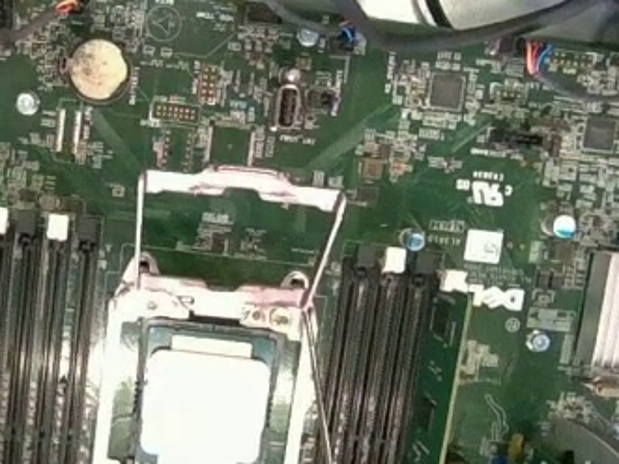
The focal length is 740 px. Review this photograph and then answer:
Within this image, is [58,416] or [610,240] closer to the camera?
[58,416]

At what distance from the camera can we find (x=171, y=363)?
260mm

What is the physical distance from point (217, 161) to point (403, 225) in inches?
2.81

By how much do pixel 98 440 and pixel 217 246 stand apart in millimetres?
85

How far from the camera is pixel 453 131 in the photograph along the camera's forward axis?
278mm

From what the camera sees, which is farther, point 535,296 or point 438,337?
point 535,296

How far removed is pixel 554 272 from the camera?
0.953 feet

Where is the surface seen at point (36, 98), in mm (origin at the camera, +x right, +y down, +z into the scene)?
(-95, -47, 249)

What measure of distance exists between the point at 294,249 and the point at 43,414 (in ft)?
0.360

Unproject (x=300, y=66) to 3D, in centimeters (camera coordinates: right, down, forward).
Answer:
(-0.4, -5.8, 26.6)

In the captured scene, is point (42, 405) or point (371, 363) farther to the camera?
point (371, 363)

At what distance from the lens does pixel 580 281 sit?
0.961 feet

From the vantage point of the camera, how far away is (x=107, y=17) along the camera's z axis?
0.252 meters

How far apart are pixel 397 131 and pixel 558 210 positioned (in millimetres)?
67

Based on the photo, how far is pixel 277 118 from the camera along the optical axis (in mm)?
256

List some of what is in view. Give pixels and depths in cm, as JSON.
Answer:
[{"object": "cpu", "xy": [204, 410], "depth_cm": 26.3}]

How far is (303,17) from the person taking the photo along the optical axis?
24.7cm

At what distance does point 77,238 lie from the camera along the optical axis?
25.0 centimetres
